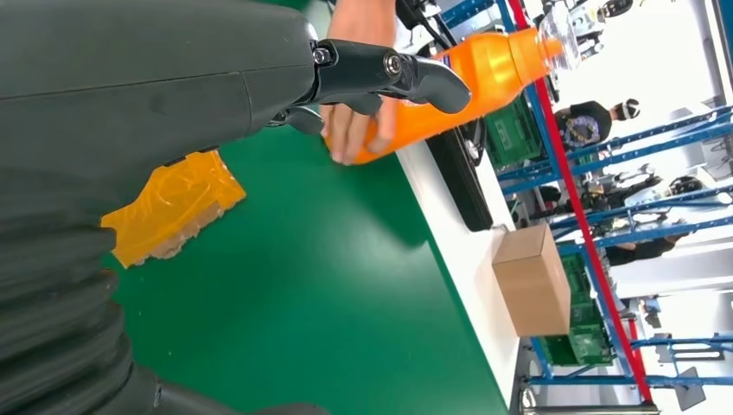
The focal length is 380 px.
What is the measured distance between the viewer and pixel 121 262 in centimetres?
23.9

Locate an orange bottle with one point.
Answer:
(491,74)
